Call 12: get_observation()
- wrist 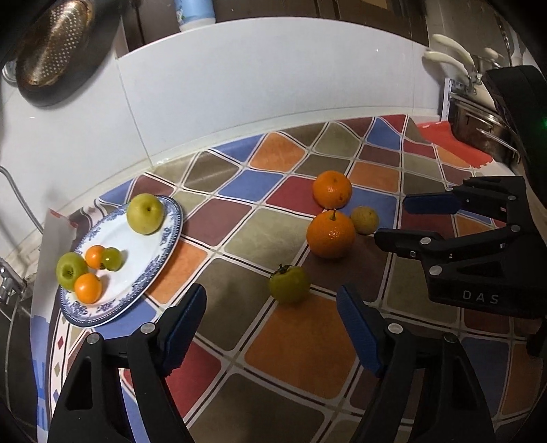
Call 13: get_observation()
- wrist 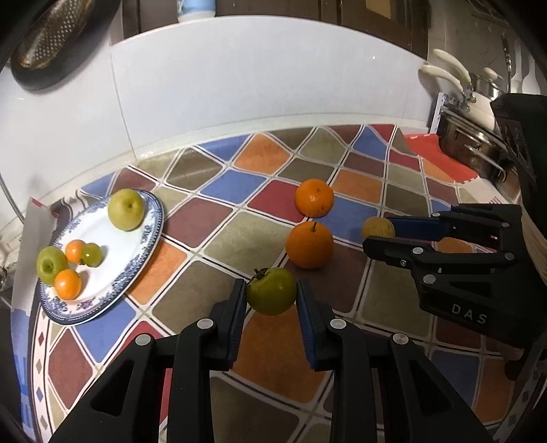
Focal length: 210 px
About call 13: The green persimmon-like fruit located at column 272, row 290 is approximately 3 centimeters in width.
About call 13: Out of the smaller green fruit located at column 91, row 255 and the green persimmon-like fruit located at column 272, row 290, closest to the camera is the green persimmon-like fruit.
